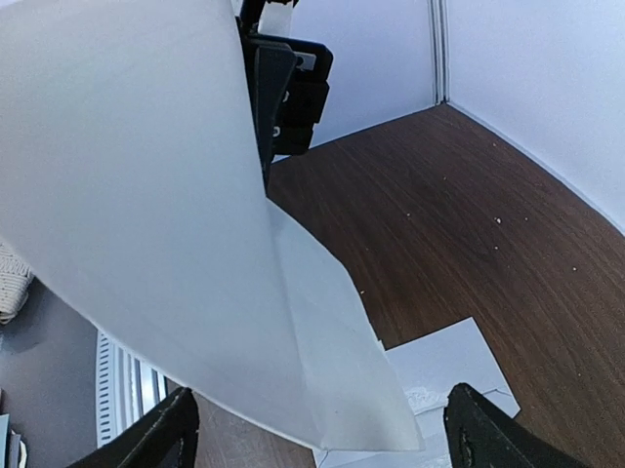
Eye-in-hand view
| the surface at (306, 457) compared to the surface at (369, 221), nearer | surface at (306, 457) |
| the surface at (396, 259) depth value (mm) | 442 |
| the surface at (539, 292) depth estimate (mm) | 355 |
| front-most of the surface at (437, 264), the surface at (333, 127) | surface at (437, 264) |
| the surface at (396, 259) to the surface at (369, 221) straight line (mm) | 85 |
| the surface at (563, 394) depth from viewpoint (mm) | 263 |
